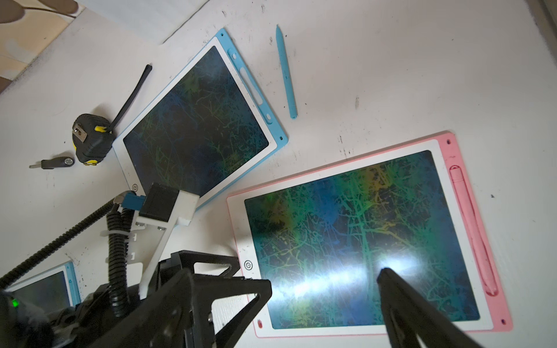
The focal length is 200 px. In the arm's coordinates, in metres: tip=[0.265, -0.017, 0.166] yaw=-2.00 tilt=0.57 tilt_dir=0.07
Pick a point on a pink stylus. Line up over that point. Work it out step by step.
Pink stylus: at (463, 196)
Spot straight below the gripper: (316, 220)
Offset right in the picture ≈ 0.147 m
Offset up in the picture ≈ 0.033 m
Picture right, in the arm's axes = (cos(yaw), sin(yaw)) = (cos(-2.00), sin(-2.00)) = (-0.416, -0.909)
Picture up, in the arm's axes = (-sin(yaw), cos(yaw)) = (0.909, -0.416)
Move = offset right × picture right + offset up × picture up = 0.147 × (-0.416, -0.909) + 0.033 × (0.909, -0.416) = (-0.031, -0.147) m
Target = tip + move = (0.265, -0.017) + (-0.031, -0.147) = (0.234, -0.164) m
Length of the move = √((-0.031)² + (-0.147)²) = 0.150 m
Lined up before moving (within 0.02 m)? 0.150 ≥ 0.02, so no
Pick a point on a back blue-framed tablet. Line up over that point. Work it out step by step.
Back blue-framed tablet: at (207, 129)
Spot straight below the gripper: (316, 220)
Offset right in the picture ≈ -0.159 m
Offset up in the picture ≈ 0.115 m
Picture right, in the arm's axes = (cos(yaw), sin(yaw)) = (cos(-2.00), sin(-2.00)) = (-0.416, -0.909)
Picture up, in the arm's axes = (-sin(yaw), cos(yaw)) = (0.909, -0.416)
Move = offset right × picture right + offset up × picture up = -0.159 × (-0.416, -0.909) + 0.115 × (0.909, -0.416) = (0.171, 0.097) m
Target = tip + move = (0.265, -0.017) + (0.171, 0.097) = (0.436, 0.080) m
Length of the move = √(0.171² + 0.097²) = 0.197 m
Lined up before moving (within 0.02 m)? 0.197 ≥ 0.02, so no
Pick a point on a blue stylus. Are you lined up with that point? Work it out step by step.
Blue stylus: at (283, 57)
Spot straight below the gripper: (316, 220)
Offset right in the picture ≈ -0.042 m
Offset up in the picture ≈ 0.195 m
Picture right, in the arm's axes = (cos(yaw), sin(yaw)) = (cos(-2.00), sin(-2.00)) = (-0.416, -0.909)
Picture up, in the arm's axes = (-sin(yaw), cos(yaw)) = (0.909, -0.416)
Move = offset right × picture right + offset up × picture up = -0.042 × (-0.416, -0.909) + 0.195 × (0.909, -0.416) = (0.195, -0.043) m
Target = tip + move = (0.265, -0.017) + (0.195, -0.043) = (0.460, -0.060) m
Length of the move = √(0.195² + (-0.043)²) = 0.200 m
Lined up (within 0.02 m)? 0.200 ≥ 0.02, so no
